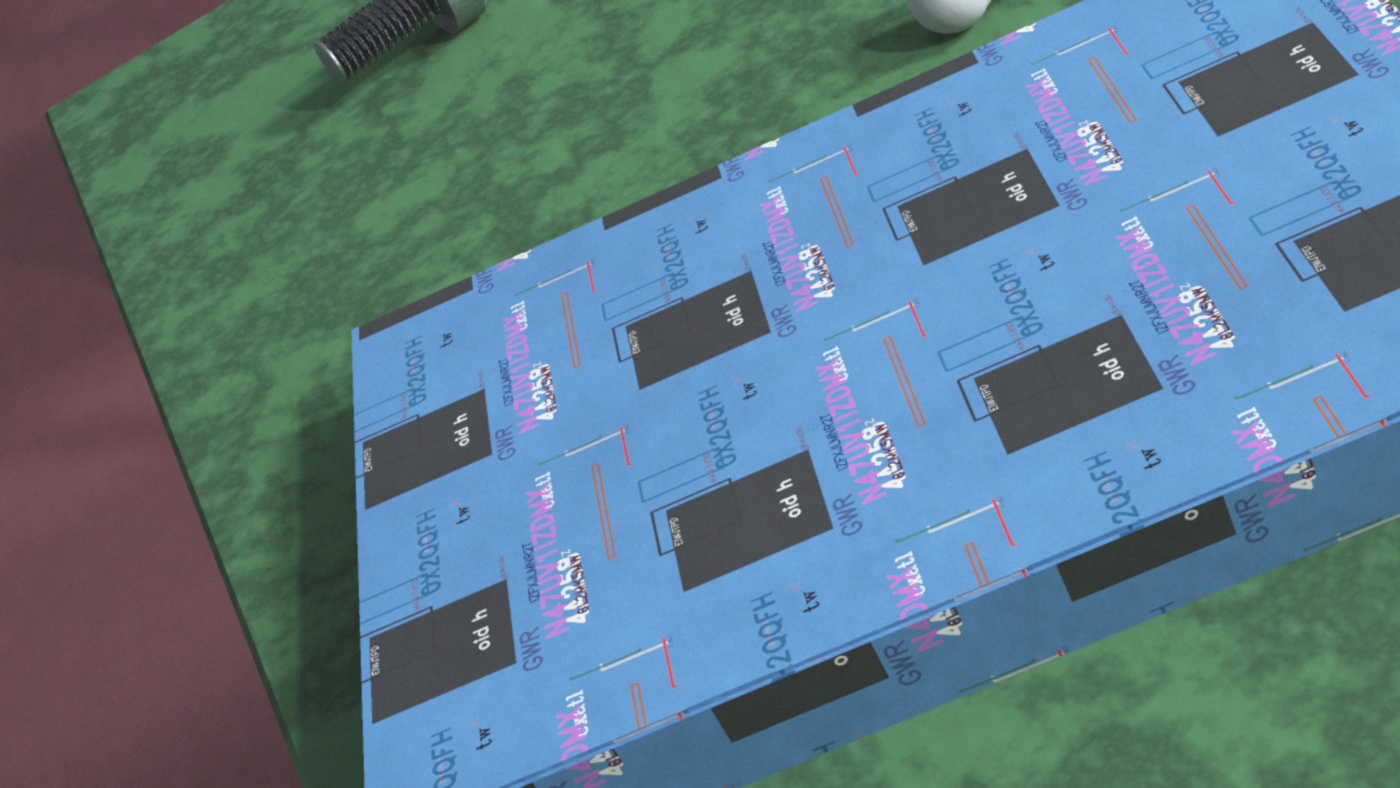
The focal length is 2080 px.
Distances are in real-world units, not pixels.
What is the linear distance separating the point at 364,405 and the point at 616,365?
6.5 centimetres

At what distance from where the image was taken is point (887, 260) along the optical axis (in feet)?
1.42

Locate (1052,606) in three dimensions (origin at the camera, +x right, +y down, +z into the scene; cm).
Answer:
(6.1, 3.7, 35.9)

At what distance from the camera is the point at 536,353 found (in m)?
0.46

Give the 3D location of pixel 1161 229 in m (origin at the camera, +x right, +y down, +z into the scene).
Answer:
(0.090, -0.032, 0.405)

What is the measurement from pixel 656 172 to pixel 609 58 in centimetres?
7.0

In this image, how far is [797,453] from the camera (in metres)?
0.40

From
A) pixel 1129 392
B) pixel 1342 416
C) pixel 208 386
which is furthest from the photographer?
pixel 208 386

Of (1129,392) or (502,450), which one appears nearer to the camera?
(1129,392)

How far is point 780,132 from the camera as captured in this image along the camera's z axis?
53.0cm

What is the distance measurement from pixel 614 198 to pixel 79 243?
171.3cm

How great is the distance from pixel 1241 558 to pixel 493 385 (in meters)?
0.17

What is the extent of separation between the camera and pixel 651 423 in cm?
42.5

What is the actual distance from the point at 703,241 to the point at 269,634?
0.13 m

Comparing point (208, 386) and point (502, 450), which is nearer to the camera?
point (502, 450)

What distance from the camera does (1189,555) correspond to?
1.169 feet

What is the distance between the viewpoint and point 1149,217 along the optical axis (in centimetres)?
41.0

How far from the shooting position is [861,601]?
363 mm

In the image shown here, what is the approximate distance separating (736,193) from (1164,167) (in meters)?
0.10

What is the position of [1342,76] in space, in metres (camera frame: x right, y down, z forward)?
(0.129, -0.064, 0.418)

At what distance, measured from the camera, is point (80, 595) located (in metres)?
1.66

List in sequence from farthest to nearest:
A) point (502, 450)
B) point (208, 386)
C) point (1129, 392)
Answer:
point (208, 386) > point (502, 450) > point (1129, 392)

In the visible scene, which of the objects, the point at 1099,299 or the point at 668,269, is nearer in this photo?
the point at 1099,299
